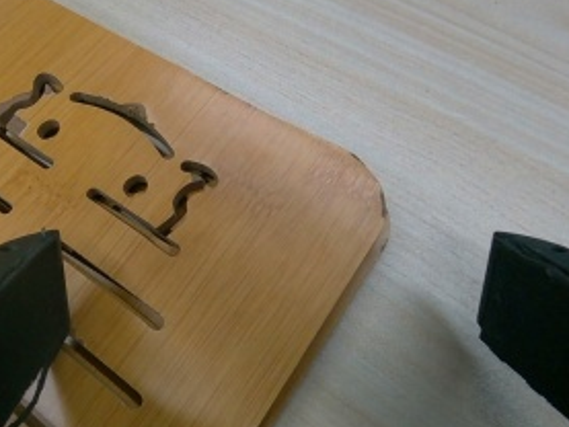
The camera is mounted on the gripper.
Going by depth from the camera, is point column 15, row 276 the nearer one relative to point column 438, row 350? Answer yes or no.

Yes

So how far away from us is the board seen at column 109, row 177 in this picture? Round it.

11cm

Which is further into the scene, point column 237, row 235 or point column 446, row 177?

Point column 446, row 177

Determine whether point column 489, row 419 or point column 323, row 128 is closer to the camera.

Point column 489, row 419

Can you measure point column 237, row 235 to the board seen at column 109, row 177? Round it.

4cm

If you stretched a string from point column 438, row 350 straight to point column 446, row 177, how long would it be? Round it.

5cm

